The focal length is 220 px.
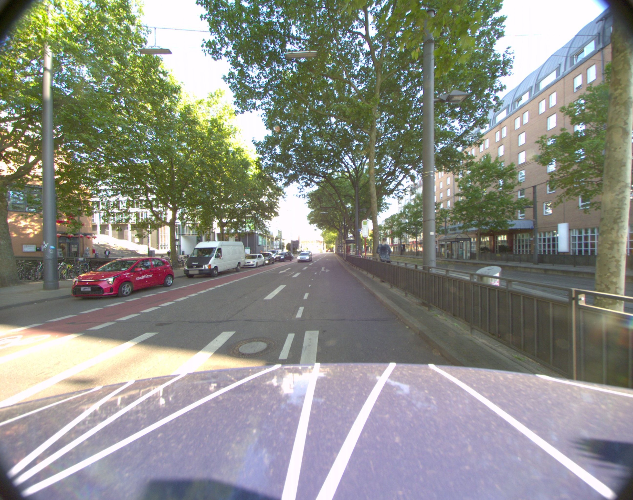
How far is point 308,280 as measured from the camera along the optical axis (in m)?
12.6

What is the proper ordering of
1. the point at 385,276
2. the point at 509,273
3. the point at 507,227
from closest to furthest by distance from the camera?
the point at 385,276 < the point at 509,273 < the point at 507,227

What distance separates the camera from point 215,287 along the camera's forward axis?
1102cm

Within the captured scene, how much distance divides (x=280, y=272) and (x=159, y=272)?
346 inches

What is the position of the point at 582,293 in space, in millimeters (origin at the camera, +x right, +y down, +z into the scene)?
(9881, 1521, 8299)

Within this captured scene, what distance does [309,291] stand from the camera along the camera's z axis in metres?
9.15

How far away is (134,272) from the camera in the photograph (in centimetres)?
880

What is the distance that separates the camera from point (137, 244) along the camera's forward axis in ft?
201

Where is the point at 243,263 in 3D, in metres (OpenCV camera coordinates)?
(-6.57, 0.96, 19.77)

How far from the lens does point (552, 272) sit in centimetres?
1329

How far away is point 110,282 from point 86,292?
693mm

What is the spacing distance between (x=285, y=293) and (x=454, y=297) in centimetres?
614

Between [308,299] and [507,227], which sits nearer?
[308,299]

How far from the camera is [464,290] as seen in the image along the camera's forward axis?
143 inches

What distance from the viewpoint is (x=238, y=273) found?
1776cm

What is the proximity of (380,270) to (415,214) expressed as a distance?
31.8m

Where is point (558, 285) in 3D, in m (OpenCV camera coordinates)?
(10.97, 1.48, 10.11)

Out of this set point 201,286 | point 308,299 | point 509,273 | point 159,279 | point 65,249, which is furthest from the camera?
point 65,249

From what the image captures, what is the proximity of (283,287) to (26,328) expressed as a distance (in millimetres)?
7419

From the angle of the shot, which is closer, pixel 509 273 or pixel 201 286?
pixel 201 286

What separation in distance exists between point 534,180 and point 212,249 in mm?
42016

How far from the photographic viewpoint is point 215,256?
48.9 feet

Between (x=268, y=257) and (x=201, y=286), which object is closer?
(x=201, y=286)
